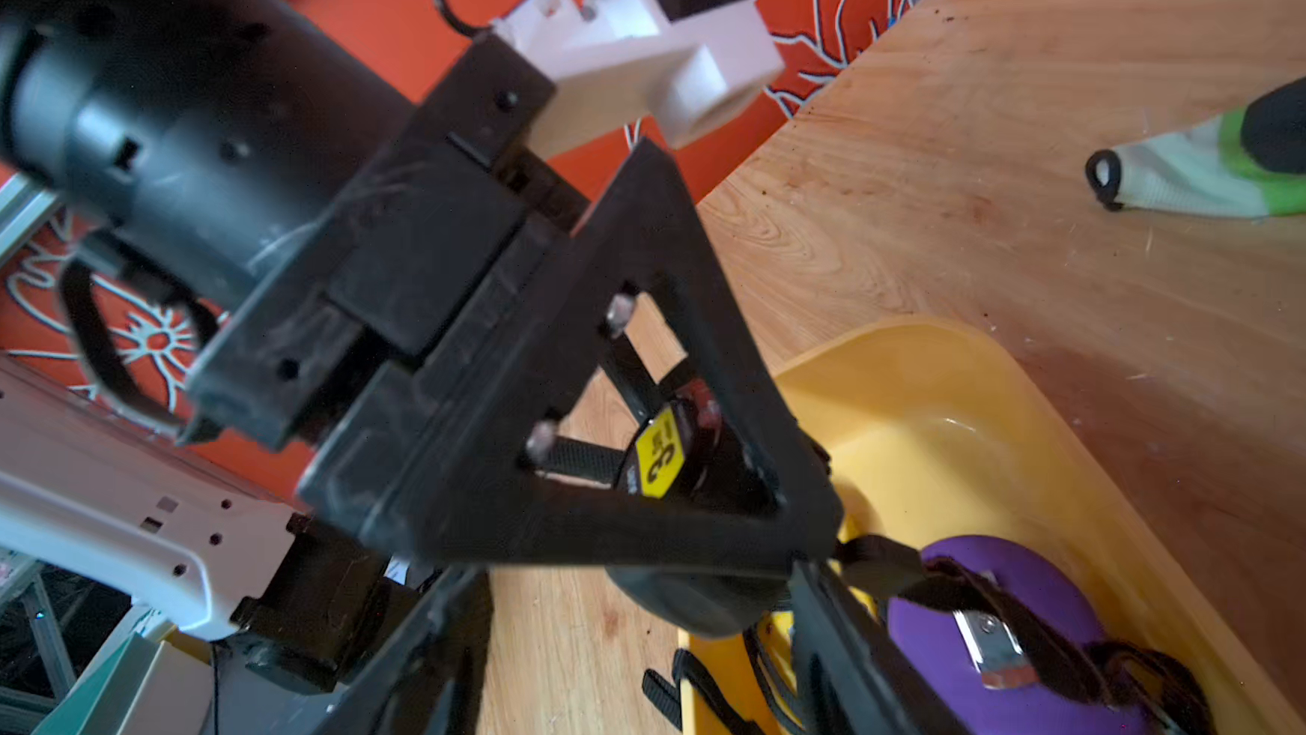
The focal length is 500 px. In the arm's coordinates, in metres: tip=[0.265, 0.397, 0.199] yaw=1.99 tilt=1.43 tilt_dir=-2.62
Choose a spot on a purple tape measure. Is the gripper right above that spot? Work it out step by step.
Purple tape measure: pixel (961, 648)
Where the gripper would land: (652, 592)
Error right in the image: about 0.034 m
Error up in the image: about 0.033 m (measured in the arm's xy plane; from this camera angle, the point appears below the landing spot)
Image right, in the arm's axes = (cos(yaw), sin(yaw)) = (cos(1.99), sin(1.99)) = (-0.407, 0.913)
Image up, in the arm's axes = (-sin(yaw), cos(yaw)) = (-0.913, -0.407)
Move = error right * image right + error up * image up = 0.034 * (-0.407, 0.913) + 0.033 * (-0.913, -0.407) = (-0.044, 0.018) m
New position = tip + move = (0.265, 0.397) + (-0.044, 0.018) = (0.221, 0.415) m
Distance to move = sqrt((-0.044)^2 + 0.018^2) = 0.048 m
Lined up (within 0.02 m)? 0.048 >= 0.02, so no
